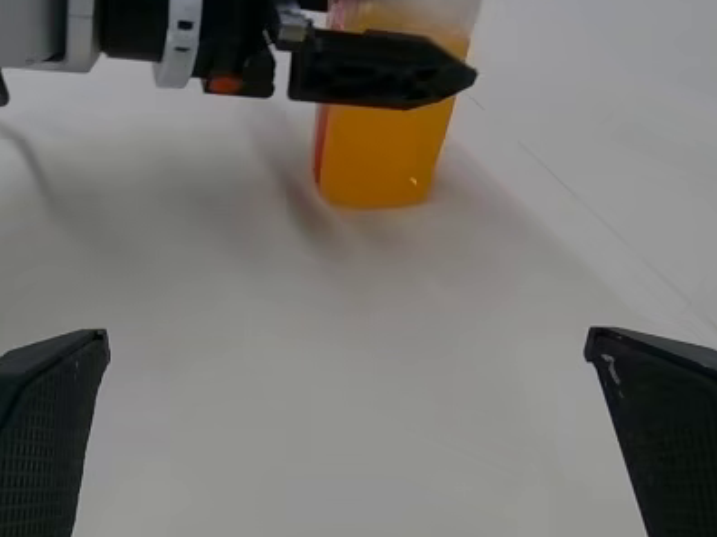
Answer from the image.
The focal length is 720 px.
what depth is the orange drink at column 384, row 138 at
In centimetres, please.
about 33.4 centimetres
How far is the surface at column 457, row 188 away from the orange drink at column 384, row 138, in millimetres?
about 61 millimetres
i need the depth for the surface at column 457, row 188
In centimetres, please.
about 37.8 centimetres
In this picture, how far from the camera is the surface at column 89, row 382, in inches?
about 3.6 inches
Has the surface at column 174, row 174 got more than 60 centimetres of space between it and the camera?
no
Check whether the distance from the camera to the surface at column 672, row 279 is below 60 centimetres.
yes
